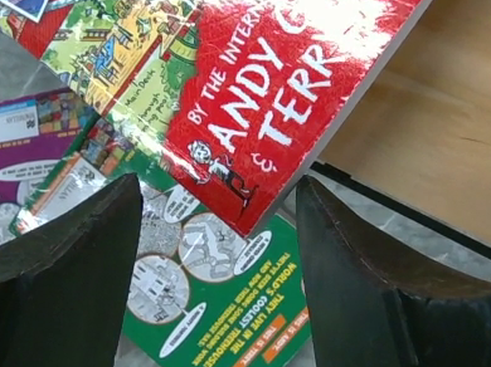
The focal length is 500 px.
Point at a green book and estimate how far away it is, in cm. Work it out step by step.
Position in the image: (217, 311)
Edges: (65, 153), (292, 354)
Size in the image = √((292 - 65)² + (354 - 153)²) = 303 px
Physical size ≈ 19.5 cm
Depth = focal length × physical size / size in the image = 500 × 19.5 / 303 = 32.2 cm
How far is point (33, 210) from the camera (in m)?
0.331
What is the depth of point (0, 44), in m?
0.430
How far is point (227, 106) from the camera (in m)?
0.134
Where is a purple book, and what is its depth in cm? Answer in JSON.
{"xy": [24, 135], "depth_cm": 38.3}
